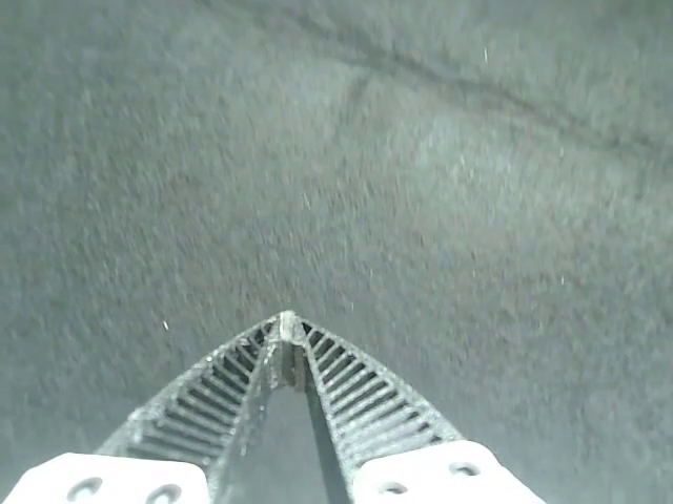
Of pixel (261, 331) and pixel (471, 408), which sits deeper in the scene? Answer: Pixel (471, 408).
What's the range from the camera to pixel (20, 305)? Answer: Around 151 mm.
Is distance camera to pixel (113, 380) smaller than 300 mm? Reply YES or NO. Answer: YES.
camera to pixel (291, 214) distance pls Answer: Around 157 mm.
Let me check the distance from pixel (471, 408) to pixel (523, 403). Answer: Around 15 mm.
how far away is pixel (261, 331) from pixel (20, 305) Answer: Around 89 mm.
Say the depth of pixel (609, 462). Answer: Around 136 mm.
How far off is pixel (523, 403) from whoever took this picture? Answer: Around 141 mm.
